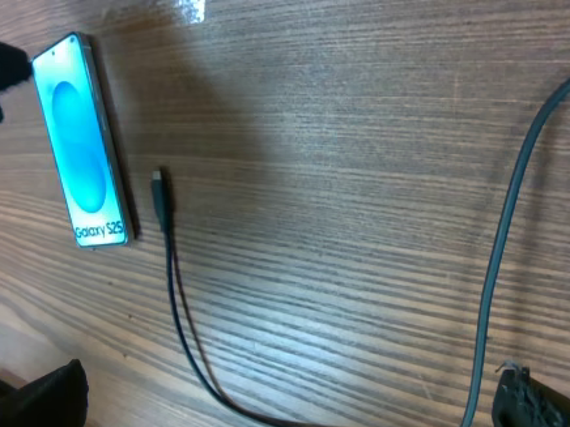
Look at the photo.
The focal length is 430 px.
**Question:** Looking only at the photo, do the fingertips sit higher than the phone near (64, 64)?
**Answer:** No.

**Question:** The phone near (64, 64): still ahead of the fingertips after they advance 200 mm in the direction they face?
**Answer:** yes

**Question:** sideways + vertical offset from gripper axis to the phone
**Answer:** Just 157 mm to the left and 57 mm up.

